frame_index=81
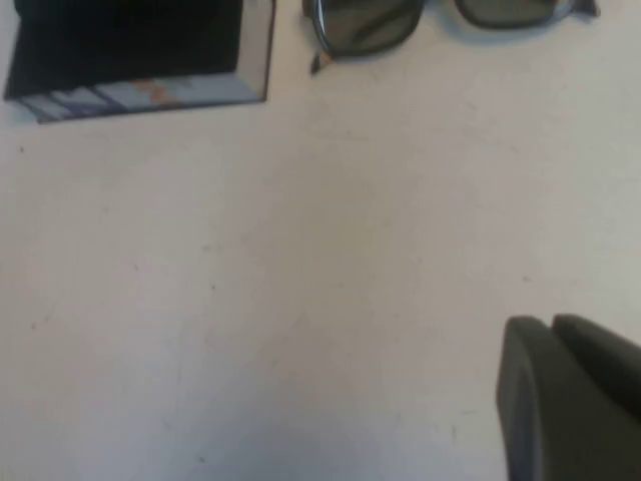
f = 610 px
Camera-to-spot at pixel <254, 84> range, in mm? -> 363 millimeters
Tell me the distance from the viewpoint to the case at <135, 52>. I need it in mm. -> 369 millimeters
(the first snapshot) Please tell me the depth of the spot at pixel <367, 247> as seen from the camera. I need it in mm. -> 334 millimeters
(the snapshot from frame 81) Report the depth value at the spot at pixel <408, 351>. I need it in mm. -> 314 millimeters
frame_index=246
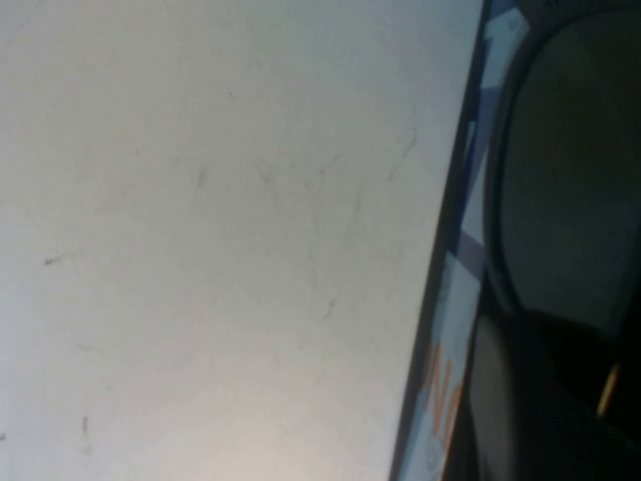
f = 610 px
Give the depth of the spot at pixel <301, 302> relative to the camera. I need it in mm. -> 163 millimeters
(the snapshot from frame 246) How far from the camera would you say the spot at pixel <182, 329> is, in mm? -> 164 millimeters
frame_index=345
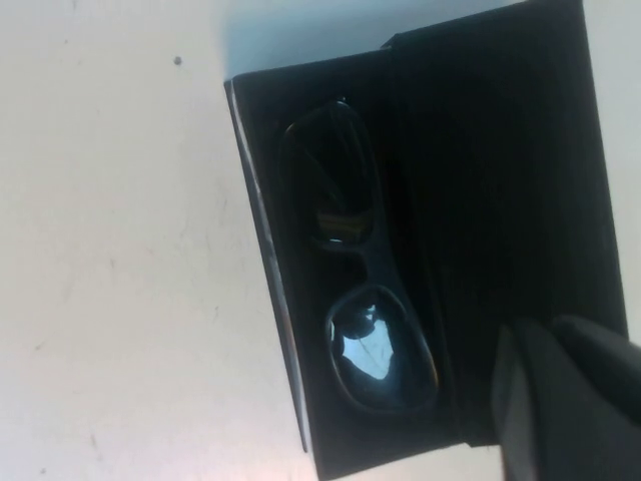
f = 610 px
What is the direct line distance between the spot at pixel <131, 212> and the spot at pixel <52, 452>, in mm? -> 108 millimeters
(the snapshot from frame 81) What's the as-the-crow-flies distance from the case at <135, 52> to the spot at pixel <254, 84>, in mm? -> 75 millimeters
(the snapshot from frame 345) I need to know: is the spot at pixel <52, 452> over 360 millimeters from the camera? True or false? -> false
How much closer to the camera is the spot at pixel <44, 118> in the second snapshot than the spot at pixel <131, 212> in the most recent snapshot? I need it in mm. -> 108 millimeters
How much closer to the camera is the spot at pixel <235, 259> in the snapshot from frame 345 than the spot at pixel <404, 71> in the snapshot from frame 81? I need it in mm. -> 83 millimeters
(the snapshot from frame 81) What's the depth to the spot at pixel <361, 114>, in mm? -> 353 millimeters
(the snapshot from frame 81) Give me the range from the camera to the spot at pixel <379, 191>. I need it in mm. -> 339 millimeters
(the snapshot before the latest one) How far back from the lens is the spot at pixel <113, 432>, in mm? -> 170 millimeters
